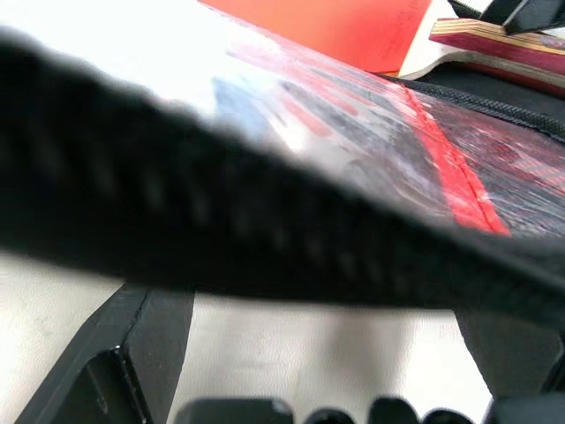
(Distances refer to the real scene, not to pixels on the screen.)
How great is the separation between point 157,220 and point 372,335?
8.2 centimetres

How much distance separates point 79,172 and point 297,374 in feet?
0.269

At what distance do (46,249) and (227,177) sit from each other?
0.125 feet

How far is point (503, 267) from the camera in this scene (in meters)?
0.087

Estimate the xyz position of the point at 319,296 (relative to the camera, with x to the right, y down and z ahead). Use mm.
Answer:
(9, 20, 86)

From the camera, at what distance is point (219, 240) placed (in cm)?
7.1

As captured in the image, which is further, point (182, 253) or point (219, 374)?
point (219, 374)

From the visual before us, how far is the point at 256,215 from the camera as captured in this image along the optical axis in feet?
0.251

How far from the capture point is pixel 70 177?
63 mm

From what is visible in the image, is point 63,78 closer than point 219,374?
Yes

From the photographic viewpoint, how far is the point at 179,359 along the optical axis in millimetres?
87

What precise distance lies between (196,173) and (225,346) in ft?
0.192

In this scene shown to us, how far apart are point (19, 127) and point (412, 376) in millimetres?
120

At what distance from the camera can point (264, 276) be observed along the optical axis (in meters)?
0.078

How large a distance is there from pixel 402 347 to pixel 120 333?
87 mm

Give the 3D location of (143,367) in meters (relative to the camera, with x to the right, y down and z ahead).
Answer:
(-0.028, 0.031, 0.069)

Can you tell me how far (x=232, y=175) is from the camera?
0.082 metres

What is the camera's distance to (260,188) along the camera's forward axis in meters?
0.085

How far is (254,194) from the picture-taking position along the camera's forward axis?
0.081 m

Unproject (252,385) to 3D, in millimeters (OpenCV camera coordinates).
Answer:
(-9, 51, 102)
